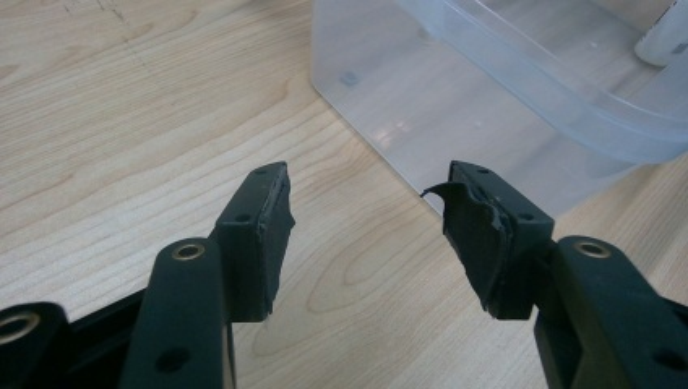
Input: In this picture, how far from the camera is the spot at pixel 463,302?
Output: It's 6.9 inches away.
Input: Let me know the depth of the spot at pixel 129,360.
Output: That's 2.0 inches.
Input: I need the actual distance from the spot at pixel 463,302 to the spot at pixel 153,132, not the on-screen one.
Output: roughly 7.6 inches
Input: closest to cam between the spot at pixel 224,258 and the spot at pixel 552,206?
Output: The spot at pixel 224,258 is closer to the camera.
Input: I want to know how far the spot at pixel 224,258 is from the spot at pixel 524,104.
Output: Somewhere around 4.1 inches.
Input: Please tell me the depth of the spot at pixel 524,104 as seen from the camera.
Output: That's 4.5 inches.
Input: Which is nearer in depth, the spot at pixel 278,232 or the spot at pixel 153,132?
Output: The spot at pixel 278,232, by the look of it.
